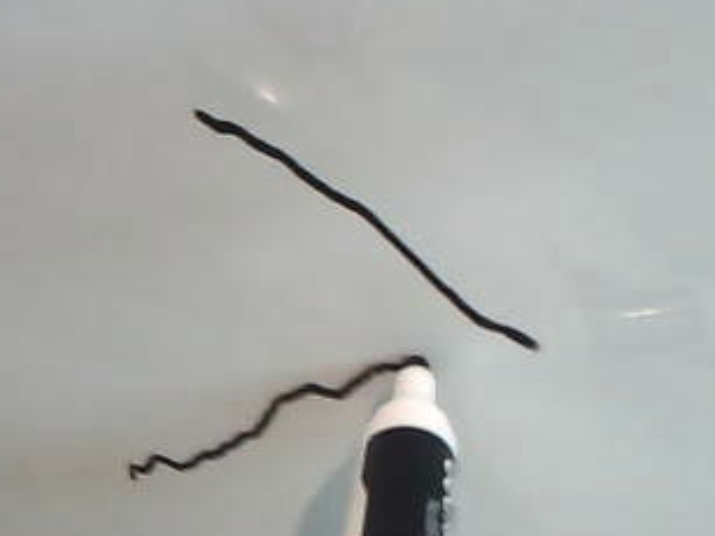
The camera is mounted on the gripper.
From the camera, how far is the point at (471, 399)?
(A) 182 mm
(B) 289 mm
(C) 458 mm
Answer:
(A)
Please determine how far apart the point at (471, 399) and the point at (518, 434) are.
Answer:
10 mm
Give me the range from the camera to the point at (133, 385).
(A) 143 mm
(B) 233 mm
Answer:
(B)
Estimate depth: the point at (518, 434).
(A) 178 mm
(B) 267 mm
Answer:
(A)
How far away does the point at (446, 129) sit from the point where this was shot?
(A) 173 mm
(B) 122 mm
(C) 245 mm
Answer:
(A)
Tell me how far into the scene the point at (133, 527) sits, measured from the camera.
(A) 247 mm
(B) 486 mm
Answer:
(A)
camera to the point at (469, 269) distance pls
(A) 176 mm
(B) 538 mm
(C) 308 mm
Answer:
(A)
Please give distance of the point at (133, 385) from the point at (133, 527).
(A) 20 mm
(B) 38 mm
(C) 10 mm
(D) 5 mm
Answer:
(B)
